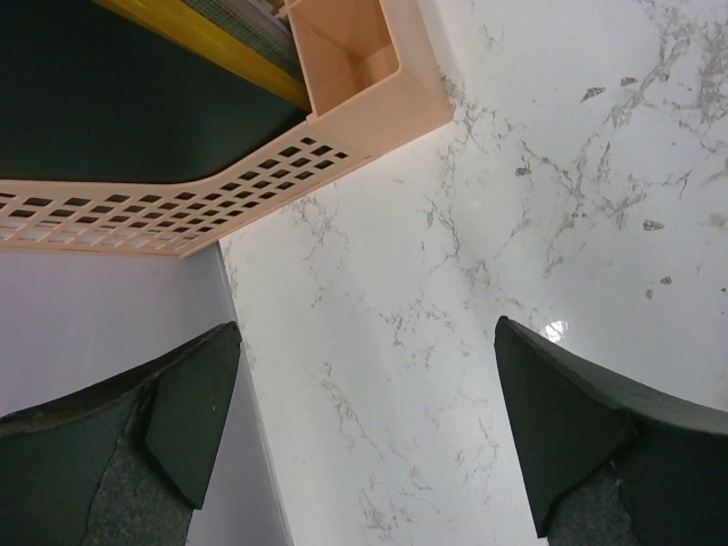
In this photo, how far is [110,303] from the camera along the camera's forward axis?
0.39 meters

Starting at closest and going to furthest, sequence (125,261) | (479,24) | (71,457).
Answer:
1. (71,457)
2. (479,24)
3. (125,261)

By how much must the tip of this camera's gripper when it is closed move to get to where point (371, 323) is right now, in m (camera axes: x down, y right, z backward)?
(0.021, 0.002, -0.210)

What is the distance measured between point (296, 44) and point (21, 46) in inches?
5.93

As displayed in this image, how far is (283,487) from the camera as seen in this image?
1.326ft

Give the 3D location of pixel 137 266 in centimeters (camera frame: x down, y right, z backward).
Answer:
(-0.8, -22.4, -42.5)

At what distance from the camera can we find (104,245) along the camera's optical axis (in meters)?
0.39

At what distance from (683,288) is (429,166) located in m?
0.18

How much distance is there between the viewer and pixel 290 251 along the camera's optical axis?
1.316ft

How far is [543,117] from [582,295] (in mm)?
120

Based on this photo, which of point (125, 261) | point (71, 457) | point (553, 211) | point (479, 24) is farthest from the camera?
point (125, 261)

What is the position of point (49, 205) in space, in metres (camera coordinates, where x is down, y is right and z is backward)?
(-0.046, -0.214, -0.293)

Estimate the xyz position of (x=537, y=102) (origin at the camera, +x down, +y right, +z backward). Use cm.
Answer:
(-11.5, 11.2, -29.8)

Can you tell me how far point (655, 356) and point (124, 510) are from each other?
0.28m

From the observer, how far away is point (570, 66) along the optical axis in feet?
0.94

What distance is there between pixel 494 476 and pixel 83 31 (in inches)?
13.41

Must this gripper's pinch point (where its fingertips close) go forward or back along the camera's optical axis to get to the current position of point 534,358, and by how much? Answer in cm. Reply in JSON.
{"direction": "back", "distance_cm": 3.6}

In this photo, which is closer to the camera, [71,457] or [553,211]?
[71,457]

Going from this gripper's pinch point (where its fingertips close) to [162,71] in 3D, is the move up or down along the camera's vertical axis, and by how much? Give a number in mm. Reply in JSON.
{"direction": "up", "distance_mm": 118}

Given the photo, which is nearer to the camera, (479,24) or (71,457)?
(71,457)

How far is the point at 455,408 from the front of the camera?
324mm

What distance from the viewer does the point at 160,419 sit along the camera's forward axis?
9.3 centimetres

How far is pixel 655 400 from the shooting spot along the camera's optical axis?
8.0 cm

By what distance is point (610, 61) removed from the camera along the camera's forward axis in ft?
0.91

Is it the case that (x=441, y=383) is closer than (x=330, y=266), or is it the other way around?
(x=441, y=383)

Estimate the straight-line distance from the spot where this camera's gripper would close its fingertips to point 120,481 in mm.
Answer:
85

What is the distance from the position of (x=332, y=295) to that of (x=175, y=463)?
0.28 metres
